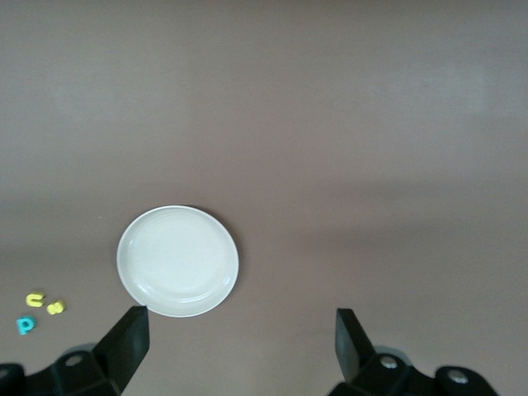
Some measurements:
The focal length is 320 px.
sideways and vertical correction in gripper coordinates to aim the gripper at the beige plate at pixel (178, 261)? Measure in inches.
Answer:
5.4 inches left and 3.6 inches down
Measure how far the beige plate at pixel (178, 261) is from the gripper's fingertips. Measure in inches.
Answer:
16.3 inches
